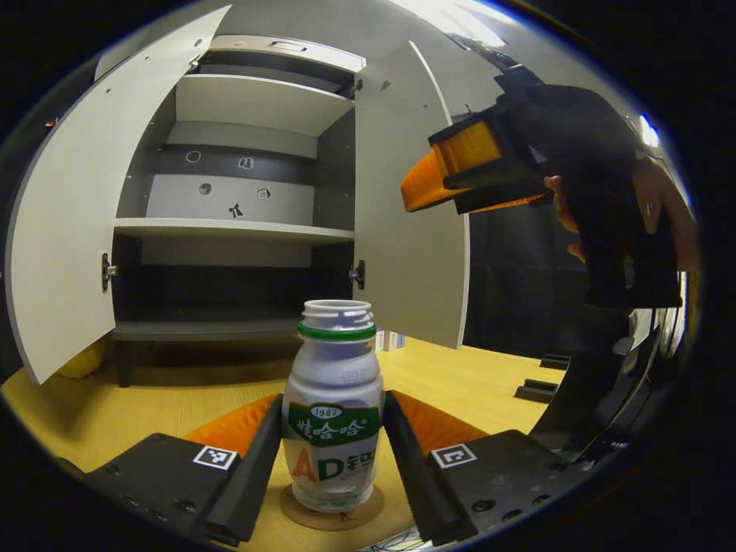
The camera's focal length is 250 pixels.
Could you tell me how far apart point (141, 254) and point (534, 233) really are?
152.4 cm.
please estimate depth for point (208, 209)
54.5 cm.
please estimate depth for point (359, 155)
49.9 cm.
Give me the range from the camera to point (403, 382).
48.0 cm.
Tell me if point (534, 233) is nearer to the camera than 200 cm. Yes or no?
Yes.
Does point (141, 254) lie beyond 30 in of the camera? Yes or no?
No.
